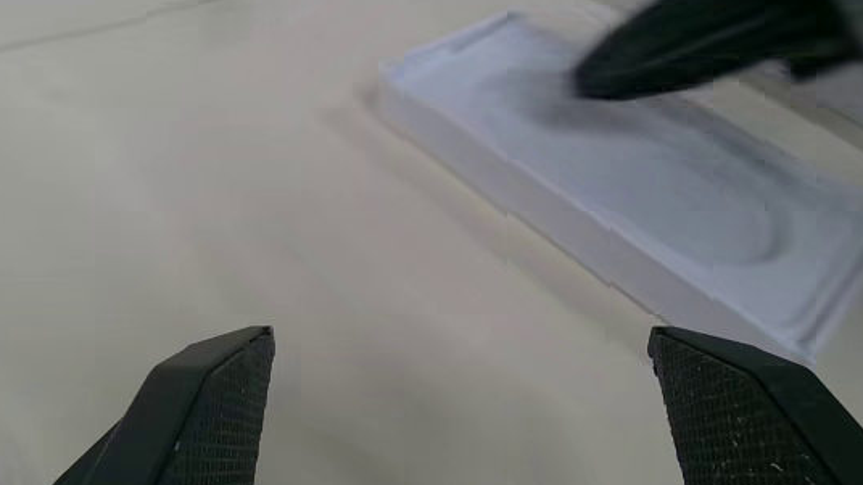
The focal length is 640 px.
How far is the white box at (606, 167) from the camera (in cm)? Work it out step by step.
Actual span ≈ 18.7 cm
Edges: (407, 54), (849, 304)
Apparent span = √((849 - 407)² + (304 - 54)²) = 508 px
Depth = focal length · actual span / apparent span = 640 · 18.7 / 508 = 23.6 cm
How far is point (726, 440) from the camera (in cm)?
8.0
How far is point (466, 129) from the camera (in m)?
0.231
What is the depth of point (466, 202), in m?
0.224
